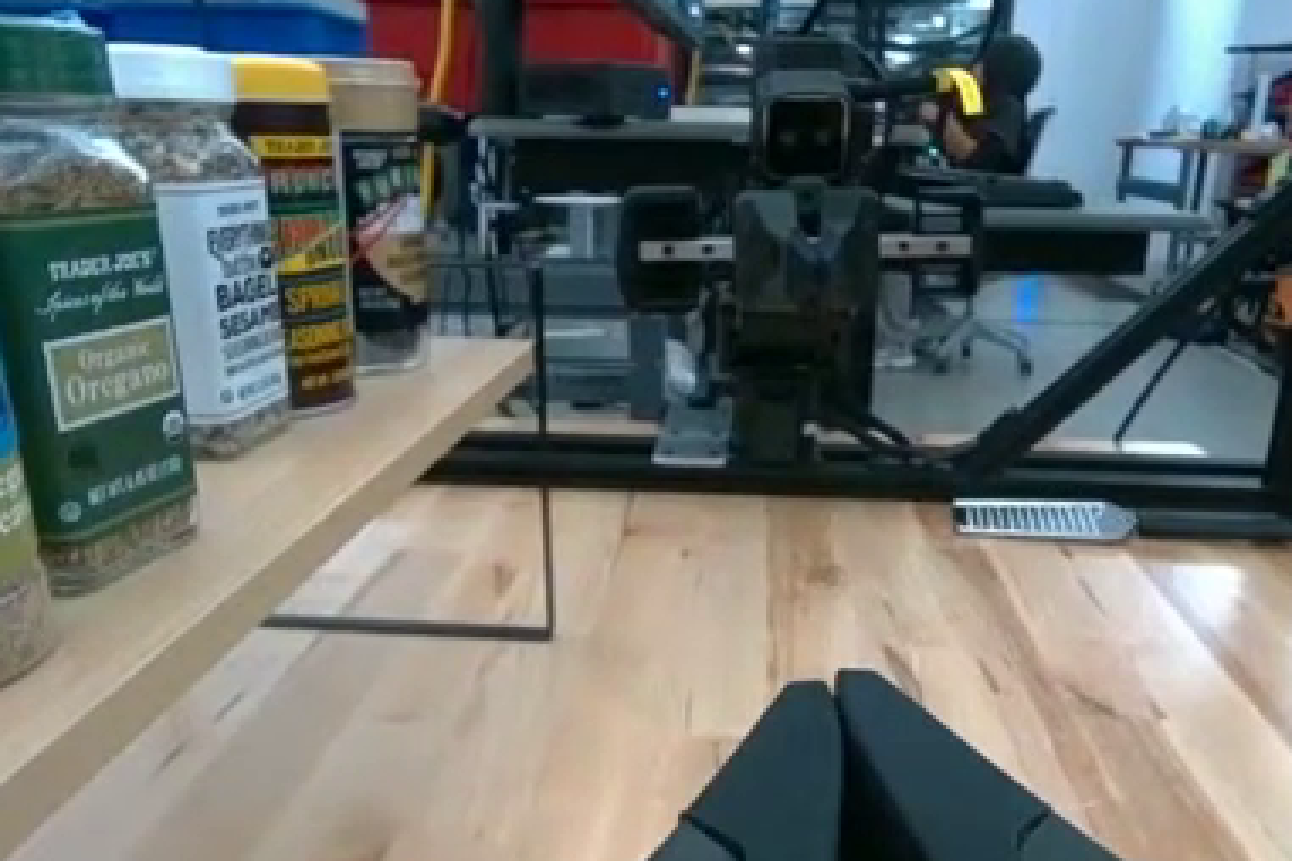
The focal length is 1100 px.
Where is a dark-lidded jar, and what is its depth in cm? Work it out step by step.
Location: (59, 174)
Endpoints: (22, 23), (137, 567)
Span in pixels = sqrt((137 - 22)^2 + (567 - 23)^2) = 556 px
Physical span ≈ 10.7 cm
Distance = focal length * physical span / span in pixels = 1100 * 10.7 / 556 = 21.2 cm
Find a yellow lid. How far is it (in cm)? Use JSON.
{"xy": [276, 79], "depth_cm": 32.4}
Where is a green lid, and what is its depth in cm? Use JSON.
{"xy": [28, 55], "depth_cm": 19.8}
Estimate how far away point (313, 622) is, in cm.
55.6
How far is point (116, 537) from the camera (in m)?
0.228
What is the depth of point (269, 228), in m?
0.319
